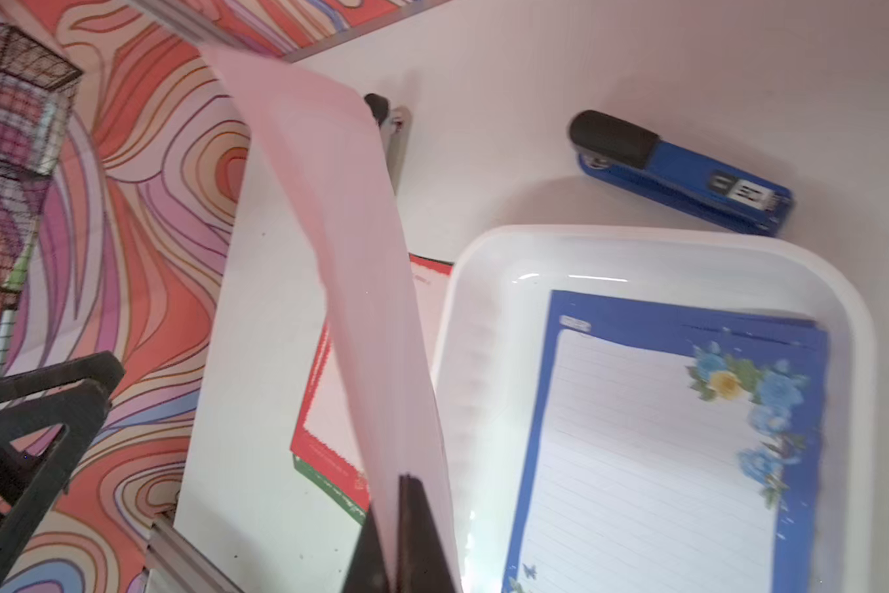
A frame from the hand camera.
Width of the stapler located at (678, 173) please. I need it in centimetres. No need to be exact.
Looks like 4 centimetres.
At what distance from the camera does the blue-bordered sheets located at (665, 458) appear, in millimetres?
315 millimetres from the camera.
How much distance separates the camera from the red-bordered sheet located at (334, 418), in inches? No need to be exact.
It's 20 inches away.
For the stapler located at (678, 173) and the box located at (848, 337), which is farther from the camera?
It would be the stapler.
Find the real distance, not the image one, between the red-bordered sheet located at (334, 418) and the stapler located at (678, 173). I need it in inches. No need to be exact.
They're about 16 inches apart.
